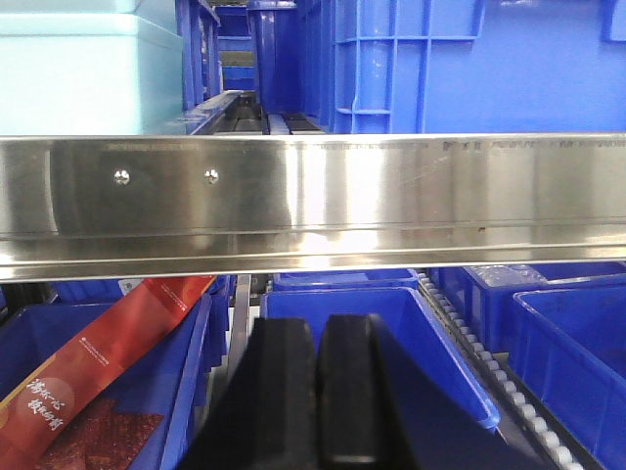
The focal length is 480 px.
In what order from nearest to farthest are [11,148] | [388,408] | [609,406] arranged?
[388,408] → [11,148] → [609,406]

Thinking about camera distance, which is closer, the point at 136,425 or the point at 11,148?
the point at 11,148

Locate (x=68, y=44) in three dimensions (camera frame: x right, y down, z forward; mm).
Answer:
(-174, -124, 347)

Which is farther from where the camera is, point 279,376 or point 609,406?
point 609,406

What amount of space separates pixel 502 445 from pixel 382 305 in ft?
2.92

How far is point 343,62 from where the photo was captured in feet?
1.26

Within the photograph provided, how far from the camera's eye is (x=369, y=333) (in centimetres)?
10.4

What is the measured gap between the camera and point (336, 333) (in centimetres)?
10.4

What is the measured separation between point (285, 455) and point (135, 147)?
0.27 m

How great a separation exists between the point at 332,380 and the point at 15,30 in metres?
0.38

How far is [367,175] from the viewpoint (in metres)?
0.33

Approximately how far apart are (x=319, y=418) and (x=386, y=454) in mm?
12

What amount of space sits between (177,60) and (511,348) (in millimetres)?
781

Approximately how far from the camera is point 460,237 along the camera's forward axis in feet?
1.13

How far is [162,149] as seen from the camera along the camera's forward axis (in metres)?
0.30

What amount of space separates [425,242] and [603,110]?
0.20m

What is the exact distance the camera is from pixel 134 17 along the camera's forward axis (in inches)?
14.33

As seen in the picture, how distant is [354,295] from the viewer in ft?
3.05

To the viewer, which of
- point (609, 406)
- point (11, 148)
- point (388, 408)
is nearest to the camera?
point (388, 408)

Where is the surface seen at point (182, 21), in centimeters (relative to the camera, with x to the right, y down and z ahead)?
(-16.7, -25.3, 62.3)

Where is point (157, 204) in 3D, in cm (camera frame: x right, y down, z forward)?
(-10.0, -0.8, 31.3)

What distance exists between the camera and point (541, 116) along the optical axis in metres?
0.40
